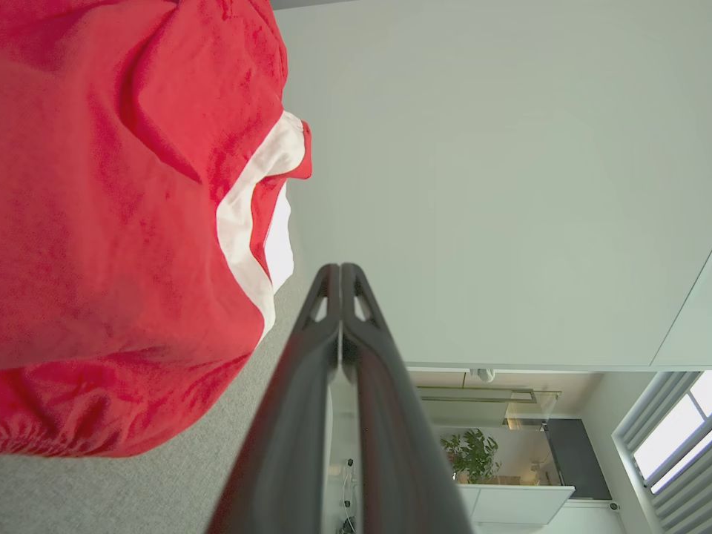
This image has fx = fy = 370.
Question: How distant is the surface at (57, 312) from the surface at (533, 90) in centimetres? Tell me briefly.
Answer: 70.7 cm or so.

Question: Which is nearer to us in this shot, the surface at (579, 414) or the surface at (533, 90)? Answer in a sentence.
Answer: The surface at (533, 90) is closer to the camera.

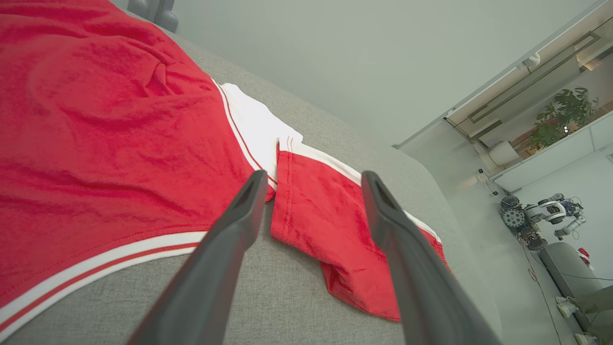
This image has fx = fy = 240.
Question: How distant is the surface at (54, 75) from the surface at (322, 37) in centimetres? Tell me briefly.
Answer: 56.4 cm or so.

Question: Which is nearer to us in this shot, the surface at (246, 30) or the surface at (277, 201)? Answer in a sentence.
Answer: The surface at (277, 201) is closer to the camera.

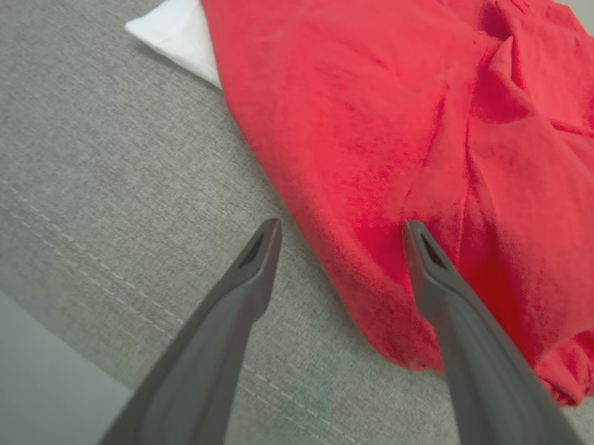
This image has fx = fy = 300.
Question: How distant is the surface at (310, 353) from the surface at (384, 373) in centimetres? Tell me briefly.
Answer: 2.9 cm or so.

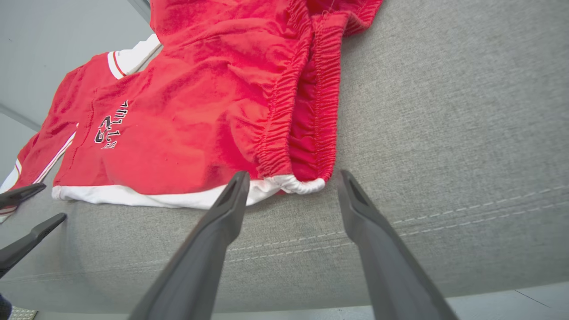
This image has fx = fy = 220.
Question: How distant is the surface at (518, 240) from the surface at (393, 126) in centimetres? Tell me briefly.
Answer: 7.6 cm or so.

